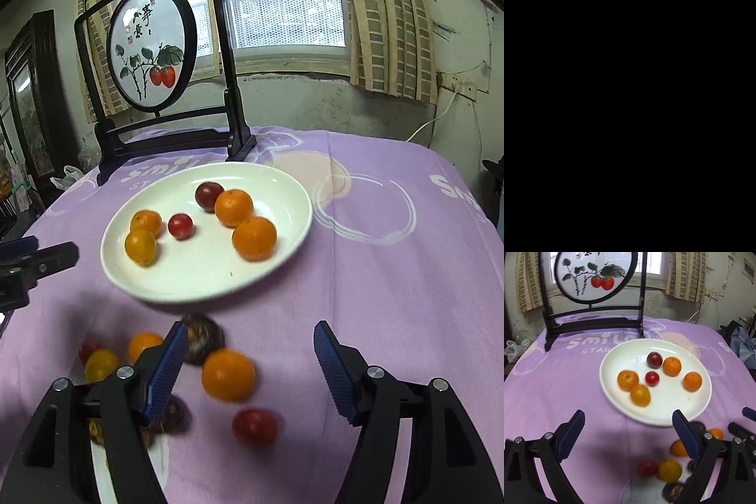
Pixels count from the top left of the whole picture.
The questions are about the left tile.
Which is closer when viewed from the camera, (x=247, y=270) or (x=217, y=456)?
(x=217, y=456)

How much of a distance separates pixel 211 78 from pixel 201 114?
2.230 ft

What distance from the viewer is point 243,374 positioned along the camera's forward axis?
14.1 centimetres

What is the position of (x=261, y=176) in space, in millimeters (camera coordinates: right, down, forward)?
(15, -108, 328)

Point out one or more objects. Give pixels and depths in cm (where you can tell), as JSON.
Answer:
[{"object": "red tomato", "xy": [181, 226], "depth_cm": 26.3}, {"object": "dark plum", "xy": [208, 196], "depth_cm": 28.7}, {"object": "round persimmon painting", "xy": [151, 58]}, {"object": "white plate", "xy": [281, 193], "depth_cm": 29.8}, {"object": "yellow fruit", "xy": [101, 364], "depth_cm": 14.6}]

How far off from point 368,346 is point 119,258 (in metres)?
0.27

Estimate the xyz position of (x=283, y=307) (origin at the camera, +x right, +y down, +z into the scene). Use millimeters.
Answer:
(28, 49, 204)

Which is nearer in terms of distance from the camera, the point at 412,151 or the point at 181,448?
the point at 181,448

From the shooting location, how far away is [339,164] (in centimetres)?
35.3

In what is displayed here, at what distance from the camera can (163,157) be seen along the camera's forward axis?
48.3 centimetres

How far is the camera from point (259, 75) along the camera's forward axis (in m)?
0.80

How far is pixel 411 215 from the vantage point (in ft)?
0.84

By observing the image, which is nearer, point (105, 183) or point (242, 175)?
point (242, 175)

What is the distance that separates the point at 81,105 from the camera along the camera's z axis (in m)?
0.99

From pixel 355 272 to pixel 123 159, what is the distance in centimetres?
55.9

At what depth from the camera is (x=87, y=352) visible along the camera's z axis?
0.534 ft

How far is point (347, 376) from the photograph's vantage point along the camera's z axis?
72mm

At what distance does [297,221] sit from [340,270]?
0.233ft
